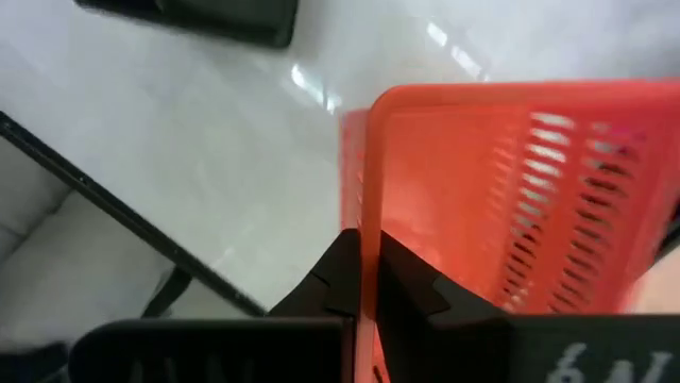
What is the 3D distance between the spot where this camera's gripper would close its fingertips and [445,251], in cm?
8.8

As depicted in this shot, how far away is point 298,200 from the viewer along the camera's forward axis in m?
0.266

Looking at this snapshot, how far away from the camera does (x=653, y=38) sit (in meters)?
0.207

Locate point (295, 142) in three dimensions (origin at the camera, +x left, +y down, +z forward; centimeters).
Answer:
(3.1, -3.4, 25.1)

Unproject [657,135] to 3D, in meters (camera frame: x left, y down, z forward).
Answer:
(-0.110, -0.018, 0.118)

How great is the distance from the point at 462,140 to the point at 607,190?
2.41 inches

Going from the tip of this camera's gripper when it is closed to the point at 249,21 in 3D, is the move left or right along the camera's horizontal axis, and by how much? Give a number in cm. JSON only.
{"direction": "left", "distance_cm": 6.2}

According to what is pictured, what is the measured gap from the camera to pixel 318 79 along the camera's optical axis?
236mm

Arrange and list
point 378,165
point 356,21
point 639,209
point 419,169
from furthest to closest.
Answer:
point 356,21, point 419,169, point 639,209, point 378,165

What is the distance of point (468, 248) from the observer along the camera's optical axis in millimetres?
185

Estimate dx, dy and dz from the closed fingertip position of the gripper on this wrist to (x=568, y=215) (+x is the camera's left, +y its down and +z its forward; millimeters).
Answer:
(-92, -7, 43)

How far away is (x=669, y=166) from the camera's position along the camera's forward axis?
0.388 feet

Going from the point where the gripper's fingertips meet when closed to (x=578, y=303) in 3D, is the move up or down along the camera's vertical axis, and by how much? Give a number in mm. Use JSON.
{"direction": "down", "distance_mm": 32}

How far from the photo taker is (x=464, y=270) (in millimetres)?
188

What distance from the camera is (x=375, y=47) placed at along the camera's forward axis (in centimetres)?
22.5

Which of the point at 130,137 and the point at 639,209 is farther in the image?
the point at 130,137

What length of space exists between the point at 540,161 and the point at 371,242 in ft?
0.379

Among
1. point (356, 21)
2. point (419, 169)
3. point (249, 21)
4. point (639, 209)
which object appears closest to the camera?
point (639, 209)

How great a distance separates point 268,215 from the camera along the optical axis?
27.3 cm

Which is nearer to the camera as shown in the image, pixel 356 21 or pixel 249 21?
pixel 249 21

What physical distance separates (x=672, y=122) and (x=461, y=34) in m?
0.132

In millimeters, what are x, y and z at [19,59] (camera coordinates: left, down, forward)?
(235, -96, 253)

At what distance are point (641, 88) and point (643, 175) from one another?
0.047 meters

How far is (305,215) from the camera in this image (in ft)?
0.885

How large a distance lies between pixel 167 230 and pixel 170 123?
90 mm

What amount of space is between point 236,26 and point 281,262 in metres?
0.178
